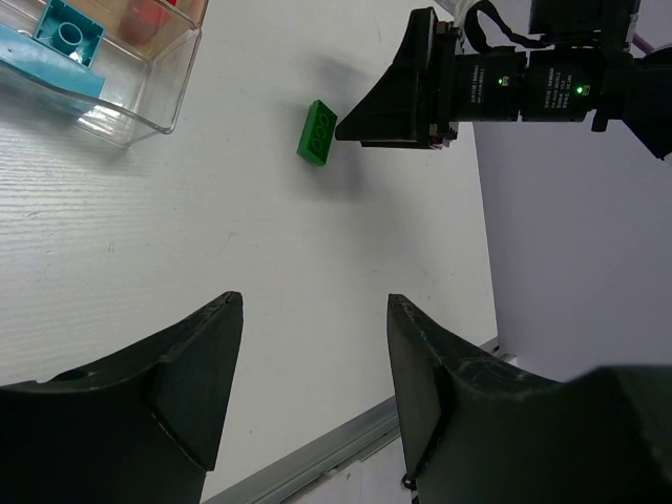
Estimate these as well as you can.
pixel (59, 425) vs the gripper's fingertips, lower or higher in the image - lower
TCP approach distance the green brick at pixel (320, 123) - 30 centimeters
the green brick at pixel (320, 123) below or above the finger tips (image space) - above
